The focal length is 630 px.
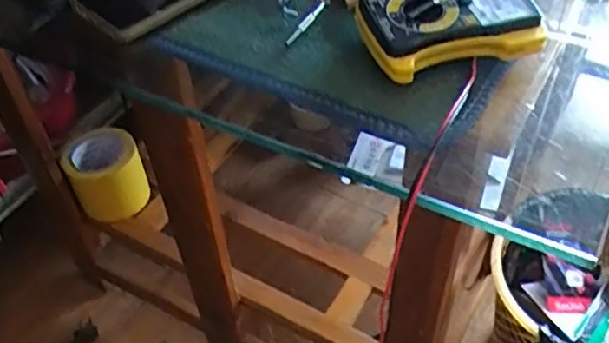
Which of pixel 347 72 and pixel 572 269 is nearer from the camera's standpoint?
pixel 347 72

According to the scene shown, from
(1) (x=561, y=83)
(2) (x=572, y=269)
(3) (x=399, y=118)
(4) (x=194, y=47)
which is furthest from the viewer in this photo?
(1) (x=561, y=83)

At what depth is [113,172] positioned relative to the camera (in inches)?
36.50

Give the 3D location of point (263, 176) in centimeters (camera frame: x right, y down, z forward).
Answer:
(-8.4, 1.1, 128.9)

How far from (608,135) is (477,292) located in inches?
20.11

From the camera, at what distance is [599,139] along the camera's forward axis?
127.3cm

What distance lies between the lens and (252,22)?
0.476 meters

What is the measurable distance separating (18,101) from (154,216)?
27.8 centimetres

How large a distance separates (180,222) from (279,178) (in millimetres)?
455

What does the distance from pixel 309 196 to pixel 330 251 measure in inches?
12.02

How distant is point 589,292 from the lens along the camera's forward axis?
87.9 centimetres

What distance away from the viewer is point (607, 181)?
124.7 centimetres

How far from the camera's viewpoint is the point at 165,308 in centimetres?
102.8

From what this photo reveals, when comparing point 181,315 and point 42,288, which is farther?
point 42,288

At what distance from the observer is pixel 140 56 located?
1.615ft

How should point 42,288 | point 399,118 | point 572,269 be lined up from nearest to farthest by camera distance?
point 399,118 → point 572,269 → point 42,288

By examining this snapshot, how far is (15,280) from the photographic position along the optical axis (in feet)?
3.760

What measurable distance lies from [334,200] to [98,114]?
0.478 meters

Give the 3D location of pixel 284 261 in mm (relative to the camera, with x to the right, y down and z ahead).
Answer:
(-36, 165, 1149)

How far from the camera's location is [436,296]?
1.962 ft

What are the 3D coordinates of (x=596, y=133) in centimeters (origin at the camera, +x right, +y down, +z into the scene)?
(58.4, -7.6, 126.2)

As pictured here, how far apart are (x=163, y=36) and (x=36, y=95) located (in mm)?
604
